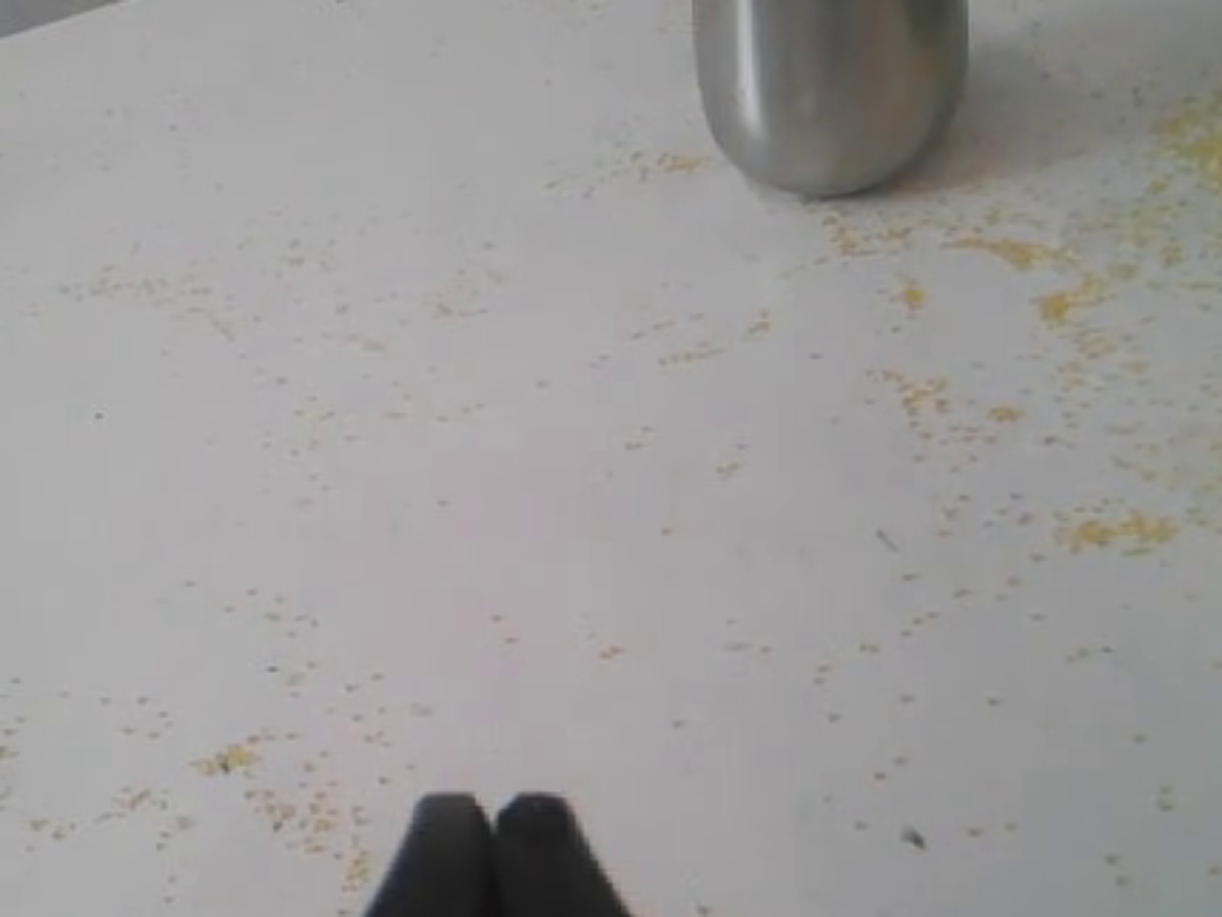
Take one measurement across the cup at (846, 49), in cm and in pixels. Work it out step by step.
Real size ≈ 7.2 cm
Edges: (696, 49), (967, 49)
Size in the image = 967 - 696 = 271 px
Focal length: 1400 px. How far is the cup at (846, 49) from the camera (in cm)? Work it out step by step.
Depth = focal length · real size / size in the image = 1400 · 7.2 / 271 = 37.2 cm
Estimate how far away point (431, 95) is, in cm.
52.2
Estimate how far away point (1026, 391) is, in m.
0.331
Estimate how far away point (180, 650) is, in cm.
33.7
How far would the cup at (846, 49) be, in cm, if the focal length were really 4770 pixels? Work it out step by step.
Depth = focal length · real size / size in the image = 4770 · 7.2 / 271 = 126.7 cm
